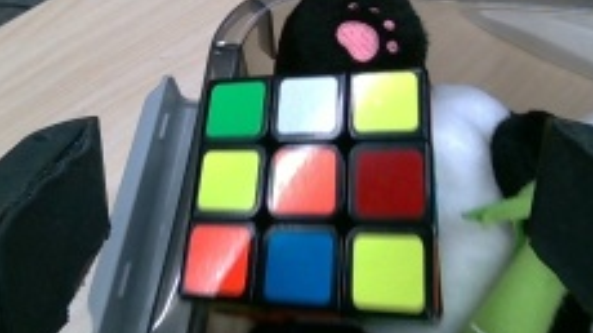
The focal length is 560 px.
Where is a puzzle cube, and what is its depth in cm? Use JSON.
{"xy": [313, 192], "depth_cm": 14.0}
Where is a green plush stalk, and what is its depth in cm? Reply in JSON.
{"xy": [509, 316], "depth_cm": 15.2}
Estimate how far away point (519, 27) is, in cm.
20.2
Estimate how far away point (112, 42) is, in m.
0.36
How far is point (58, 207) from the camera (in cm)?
7.9
